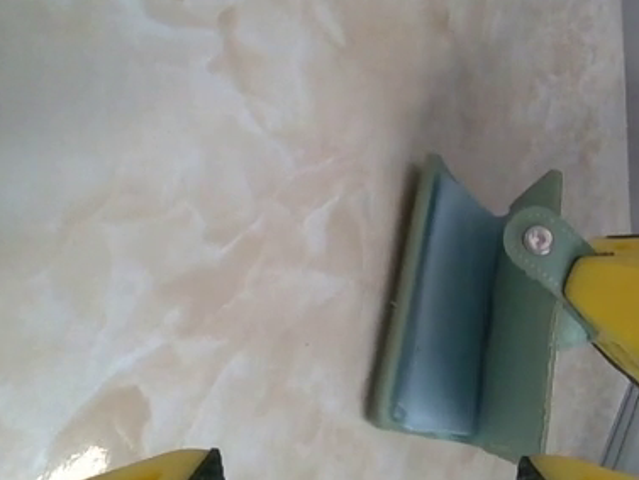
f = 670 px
At what distance from the camera does point <80, 319> appear? Measure in inches. Roughly is fine.
6 inches.
At what distance from the camera does point <272, 83> appear? Measure in inches. Roughly is fine.
7 inches.
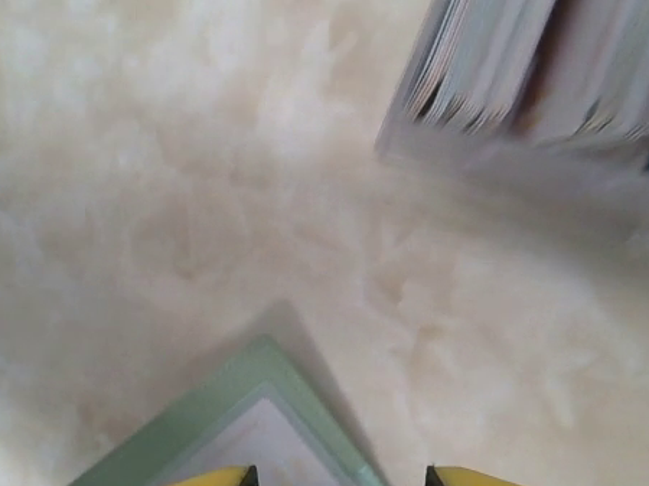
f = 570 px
At what distance from the camera does point <183, 142> appear? Measure in inches. Roughly is fine.
10 inches.
At what distance from the camera does point <85, 133> appear? Measure in inches. Roughly is fine.
10 inches.
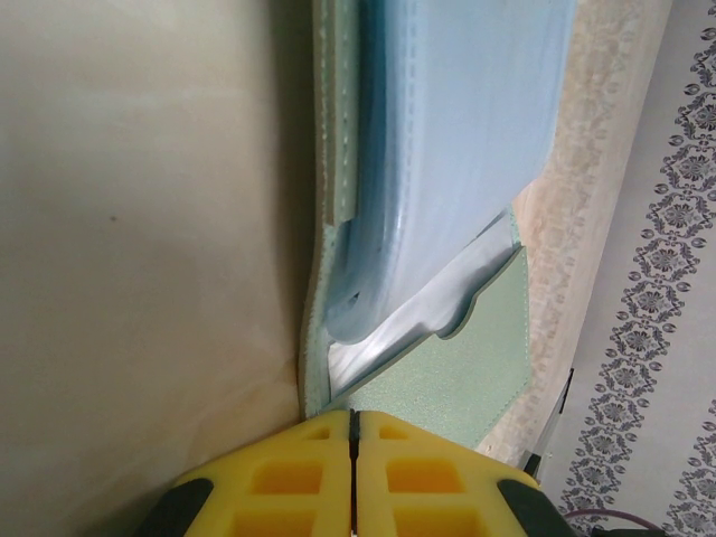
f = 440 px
At what distance from the camera does point <403, 284> appear? Measure in inches. Roughly is fine.
3 inches.
At what distance from the camera does point <448, 383> appear? Measure in inches. Roughly is fine.
5 inches.
